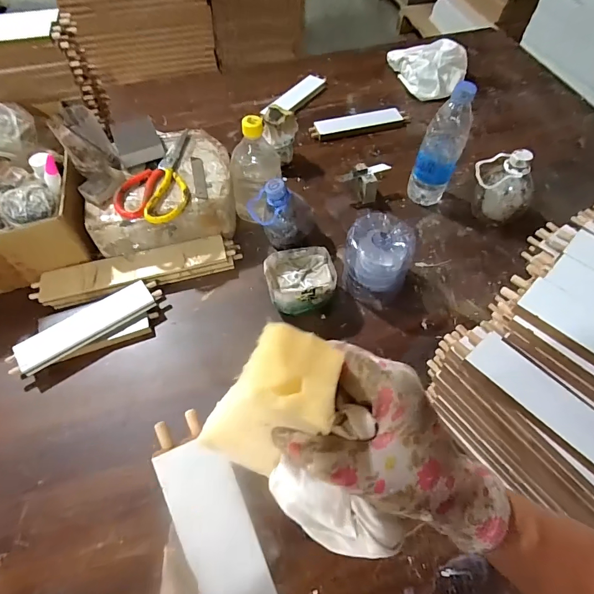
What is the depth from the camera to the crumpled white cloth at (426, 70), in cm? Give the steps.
Edge pixels: (386, 61), (467, 61)
True size parallel to the image plane ~ 19.5 cm
Size in pixels = 467 - 386 = 81 px
Focal length ~ 390 px
Distance from the camera = focal length * true size / size in pixels = 390 * 19.5 / 81 = 93.9 cm
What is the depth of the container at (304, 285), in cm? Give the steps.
Edge pixels: (264, 275), (337, 275)
True size parallel to the image plane ~ 11.2 cm
Size in pixels = 337 - 264 = 73 px
Distance from the camera = focal length * true size / size in pixels = 390 * 11.2 / 73 = 59.8 cm
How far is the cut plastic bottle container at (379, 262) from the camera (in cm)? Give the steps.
Edge pixels: (379, 212), (379, 303)
True size parallel to the image plane ~ 14.1 cm
Size in pixels = 303 - 212 = 91 px
Distance from the camera = focal length * true size / size in pixels = 390 * 14.1 / 91 = 60.4 cm
